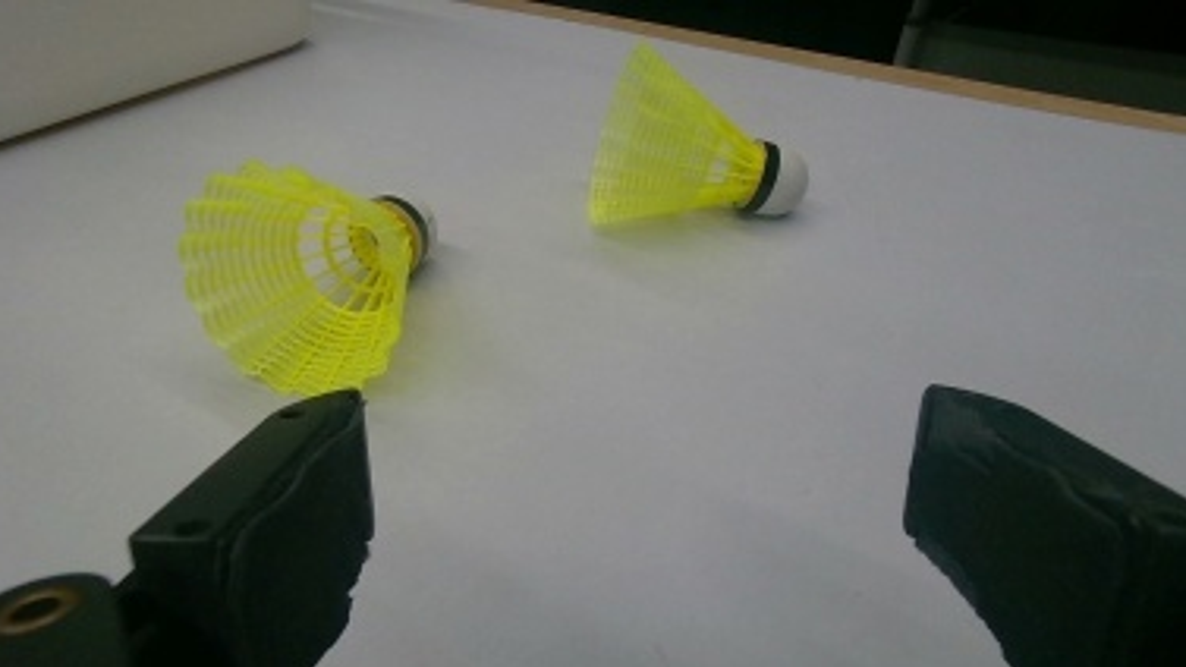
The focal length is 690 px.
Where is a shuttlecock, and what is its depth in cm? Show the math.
Location: (325, 335)
Edges: (266, 380), (322, 184)
Span in the image = √((322 - 266)² + (380 - 184)²) = 204 px
True span ≈ 5.8 cm
Depth = focal length × true span / span in the image = 690 × 5.8 / 204 = 19.6 cm
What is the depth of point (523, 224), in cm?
26.5
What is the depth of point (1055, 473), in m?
0.07
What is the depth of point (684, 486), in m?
0.17
